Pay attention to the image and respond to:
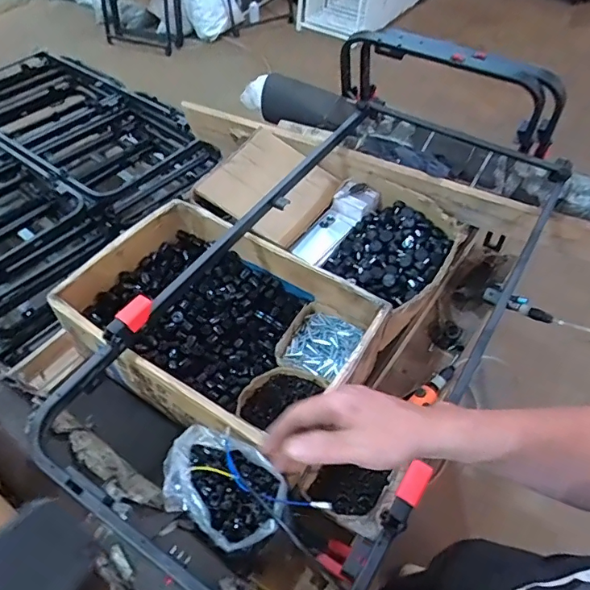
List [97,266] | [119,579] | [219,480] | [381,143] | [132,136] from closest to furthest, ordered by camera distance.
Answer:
[119,579], [219,480], [97,266], [381,143], [132,136]

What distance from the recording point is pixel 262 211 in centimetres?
98.7

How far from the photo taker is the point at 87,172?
2.397 metres

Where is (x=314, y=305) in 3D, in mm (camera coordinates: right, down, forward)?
(40, 20, 994)

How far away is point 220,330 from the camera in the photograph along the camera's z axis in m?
0.977

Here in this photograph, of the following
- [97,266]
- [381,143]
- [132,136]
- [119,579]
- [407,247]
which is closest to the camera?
[119,579]

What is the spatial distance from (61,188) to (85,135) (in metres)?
0.821

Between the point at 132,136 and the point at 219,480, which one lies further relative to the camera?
the point at 132,136

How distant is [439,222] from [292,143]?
40.2cm

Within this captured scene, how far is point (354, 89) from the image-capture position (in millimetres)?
1348

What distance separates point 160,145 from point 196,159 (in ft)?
0.974

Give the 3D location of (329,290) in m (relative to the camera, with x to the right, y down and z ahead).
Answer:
(0.065, -0.008, 0.937)

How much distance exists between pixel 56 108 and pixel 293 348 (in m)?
2.070

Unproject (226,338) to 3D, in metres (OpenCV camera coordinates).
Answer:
(-0.135, 0.087, 0.976)

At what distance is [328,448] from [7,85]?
2.508m

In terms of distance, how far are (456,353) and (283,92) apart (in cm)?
82.6

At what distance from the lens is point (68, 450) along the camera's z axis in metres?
0.670

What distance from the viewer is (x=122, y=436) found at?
1011 millimetres

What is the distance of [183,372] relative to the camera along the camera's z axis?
922 millimetres

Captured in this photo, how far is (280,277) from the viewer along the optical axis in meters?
1.010

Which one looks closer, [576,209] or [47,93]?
[576,209]

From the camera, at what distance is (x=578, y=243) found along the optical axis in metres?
1.047

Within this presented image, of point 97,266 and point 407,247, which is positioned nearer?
point 97,266
